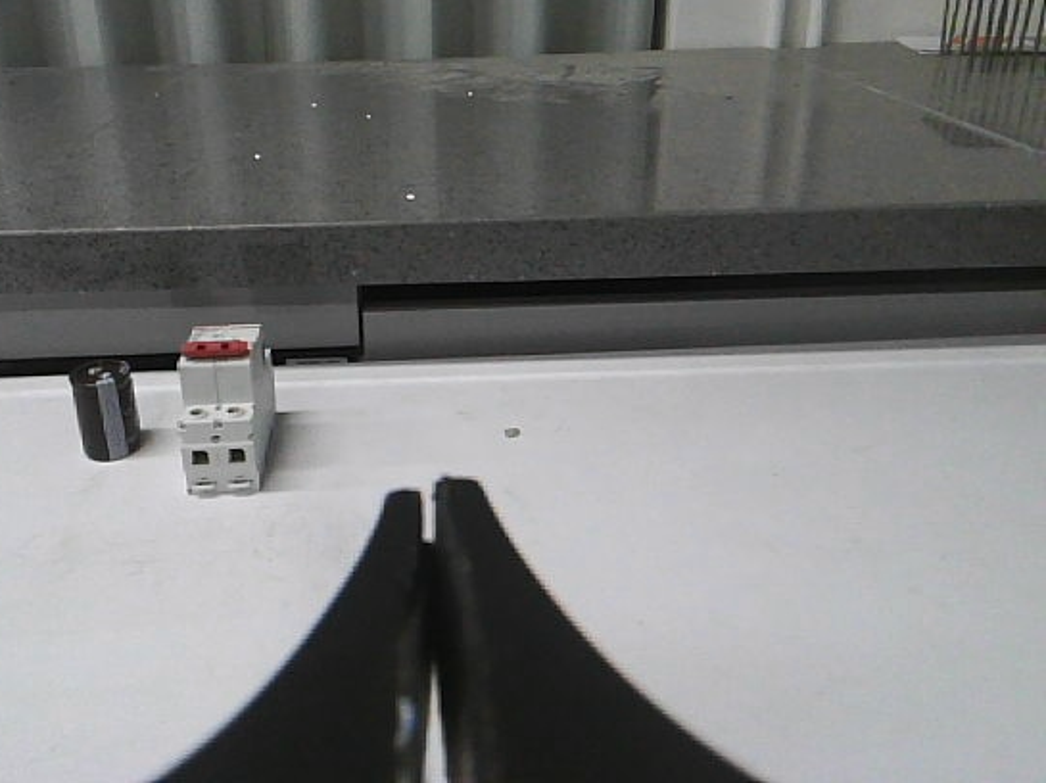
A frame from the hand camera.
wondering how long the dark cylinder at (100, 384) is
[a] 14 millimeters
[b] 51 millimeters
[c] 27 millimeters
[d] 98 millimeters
b
